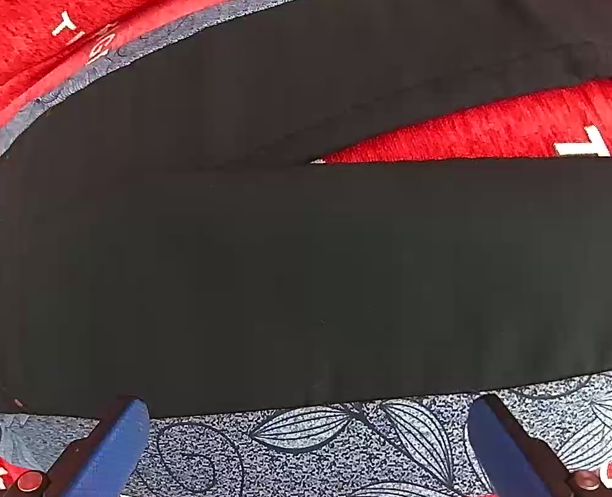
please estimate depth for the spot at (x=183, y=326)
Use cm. ~18.9 centimetres
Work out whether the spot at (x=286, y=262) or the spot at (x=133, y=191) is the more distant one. The spot at (x=133, y=191)
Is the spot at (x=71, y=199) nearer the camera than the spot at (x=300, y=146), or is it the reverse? The spot at (x=300, y=146)
